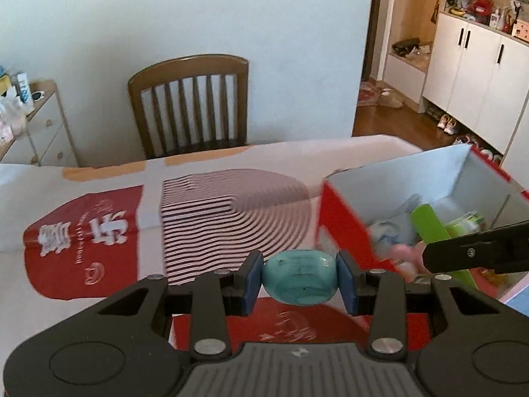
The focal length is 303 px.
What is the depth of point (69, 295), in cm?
28.9
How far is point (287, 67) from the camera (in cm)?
116.8
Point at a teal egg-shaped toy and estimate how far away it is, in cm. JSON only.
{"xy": [299, 276], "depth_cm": 13.7}
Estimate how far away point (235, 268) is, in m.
0.354
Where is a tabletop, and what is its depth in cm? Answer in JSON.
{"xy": [100, 198], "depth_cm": 43.1}
